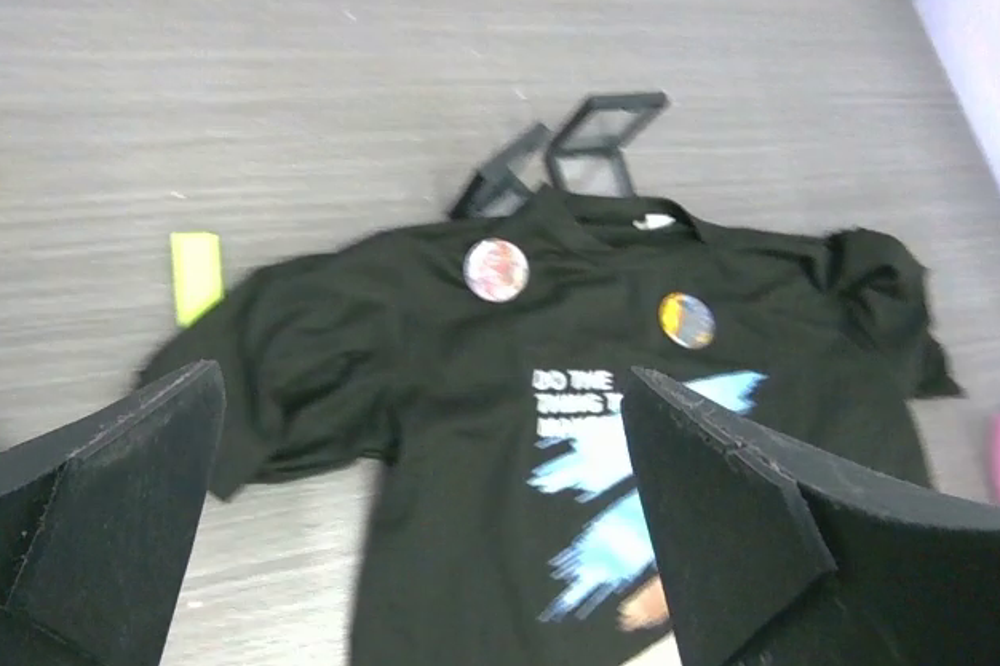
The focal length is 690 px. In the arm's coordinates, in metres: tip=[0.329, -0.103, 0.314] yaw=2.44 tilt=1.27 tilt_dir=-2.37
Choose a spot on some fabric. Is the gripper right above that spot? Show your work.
Fabric: pixel (420, 376)
Going straight down, the gripper lands at: (277, 502)
Error right in the picture ≈ 0.086 m
Error up in the picture ≈ 0.081 m
Picture right, in the arm's axes = (cos(yaw), sin(yaw)) = (cos(2.44), sin(2.44)) = (-0.764, 0.645)
Picture up, in the arm's axes = (-sin(yaw), cos(yaw)) = (-0.645, -0.764)
Move = error right × picture right + error up × picture up = 0.086 × (-0.764, 0.645) + 0.081 × (-0.645, -0.764) = (-0.118, -0.006) m
New position = tip + move = (0.329, -0.103) + (-0.118, -0.006) = (0.211, -0.109) m
Distance to move = √((-0.118)² + (-0.006)²) = 0.118 m
Lined up (within 0.02 m)? 0.118 ≥ 0.02, so no
